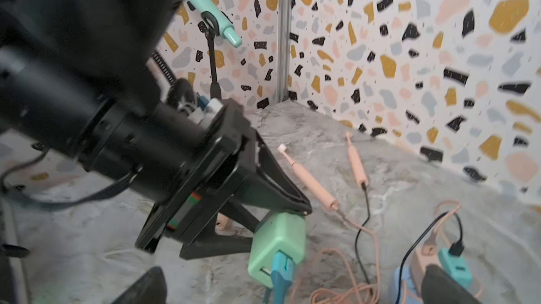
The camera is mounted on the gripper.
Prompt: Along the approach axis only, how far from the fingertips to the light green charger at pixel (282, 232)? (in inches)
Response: 2.6 inches

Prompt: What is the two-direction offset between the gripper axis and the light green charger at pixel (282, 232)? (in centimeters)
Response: Left by 1.0 centimeters, down by 4.7 centimeters

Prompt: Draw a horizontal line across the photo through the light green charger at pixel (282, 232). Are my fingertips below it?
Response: Yes

